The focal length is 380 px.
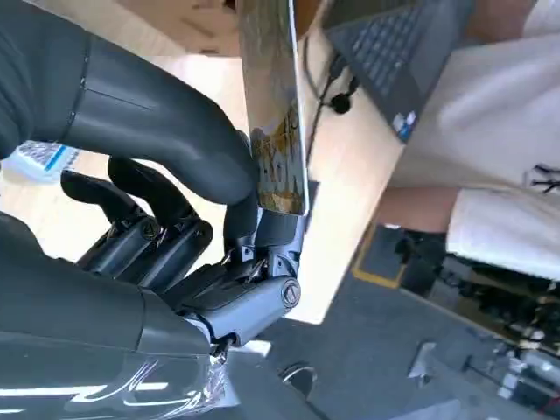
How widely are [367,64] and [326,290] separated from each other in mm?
325

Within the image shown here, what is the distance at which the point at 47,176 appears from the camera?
255 millimetres

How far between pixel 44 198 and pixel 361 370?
105.79 inches

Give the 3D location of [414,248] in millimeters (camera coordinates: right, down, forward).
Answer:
(868, 248, 2497)

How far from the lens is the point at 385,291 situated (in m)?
2.49

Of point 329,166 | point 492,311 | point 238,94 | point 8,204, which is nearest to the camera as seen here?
point 8,204

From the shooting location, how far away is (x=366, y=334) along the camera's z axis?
8.130 ft

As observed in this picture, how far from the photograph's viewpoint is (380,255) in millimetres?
2369

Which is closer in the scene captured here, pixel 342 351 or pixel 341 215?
pixel 341 215

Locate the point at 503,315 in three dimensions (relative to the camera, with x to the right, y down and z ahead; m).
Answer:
(1.073, 0.509, 1.854)

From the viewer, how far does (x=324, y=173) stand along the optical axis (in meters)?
0.50

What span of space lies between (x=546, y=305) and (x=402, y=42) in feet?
5.61

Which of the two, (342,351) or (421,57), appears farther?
(342,351)

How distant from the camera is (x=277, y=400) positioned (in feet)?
4.74

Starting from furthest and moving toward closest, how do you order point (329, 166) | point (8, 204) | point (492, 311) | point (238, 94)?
point (492, 311)
point (329, 166)
point (238, 94)
point (8, 204)

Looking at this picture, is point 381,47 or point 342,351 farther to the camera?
point 342,351

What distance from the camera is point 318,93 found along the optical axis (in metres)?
0.44

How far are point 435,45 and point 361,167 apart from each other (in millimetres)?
211

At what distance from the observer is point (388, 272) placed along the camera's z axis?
2513 mm

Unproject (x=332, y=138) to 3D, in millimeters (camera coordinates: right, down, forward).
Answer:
(65, -91, 487)

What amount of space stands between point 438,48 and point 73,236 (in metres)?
0.55

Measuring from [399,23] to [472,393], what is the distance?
3410 millimetres

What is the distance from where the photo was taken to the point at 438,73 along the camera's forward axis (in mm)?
594
